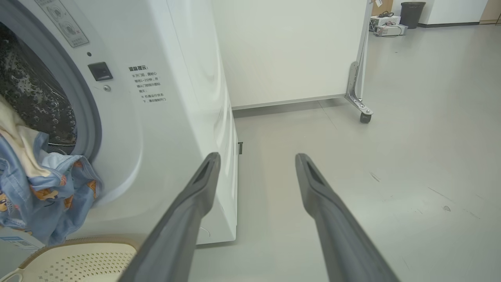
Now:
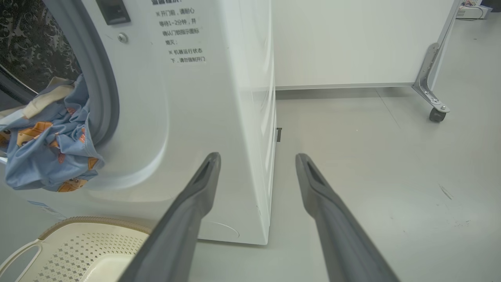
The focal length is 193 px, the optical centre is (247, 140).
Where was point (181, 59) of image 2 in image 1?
[149, 100]
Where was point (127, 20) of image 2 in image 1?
[110, 77]
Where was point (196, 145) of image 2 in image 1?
[165, 158]
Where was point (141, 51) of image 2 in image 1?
[120, 96]
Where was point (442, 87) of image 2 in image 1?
[370, 95]
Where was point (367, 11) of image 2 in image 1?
[298, 42]
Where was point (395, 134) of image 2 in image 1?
[335, 137]
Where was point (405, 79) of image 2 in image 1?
[338, 91]
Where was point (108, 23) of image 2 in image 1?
[96, 80]
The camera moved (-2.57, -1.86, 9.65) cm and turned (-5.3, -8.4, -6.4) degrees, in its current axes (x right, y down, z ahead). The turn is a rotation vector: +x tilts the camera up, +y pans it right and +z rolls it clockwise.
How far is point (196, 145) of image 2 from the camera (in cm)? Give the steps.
Same point in image 1: (165, 158)
Lens distortion: small
Corrected for the turn = (165, 158) rotated by (5.3, 8.4, 6.4) degrees = (196, 132)
Disparity in y = 132 - 145 = -13 px
Pixels from centre = 132 - 140 = -8 px
Depth = (focal length × move down - pixels from centre × move ahead) / disparity = (193 × (-1.86) - (-8) × 9.65) / (-13) = (-358.98 - (-77.2)) / (-13) = -281.78 / (-13) = 21.7 cm
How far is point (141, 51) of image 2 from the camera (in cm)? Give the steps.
Same point in image 1: (120, 96)
Lens distortion: small
Corrected for the turn = (120, 96) rotated by (5.3, 8.4, 6.4) degrees = (161, 69)
Disparity in x = 161 - 141 = 20 px
Pixels from centre = 161 - 247 = -86 px
Depth = (focal length × move right - pixels from centre × move ahead) / disparity = (193 × (-2.57) - (-86) × 9.65) / 20 = (-496.01 - (-829.9)) / 20 = 333.89 / 20 = 16.7 cm
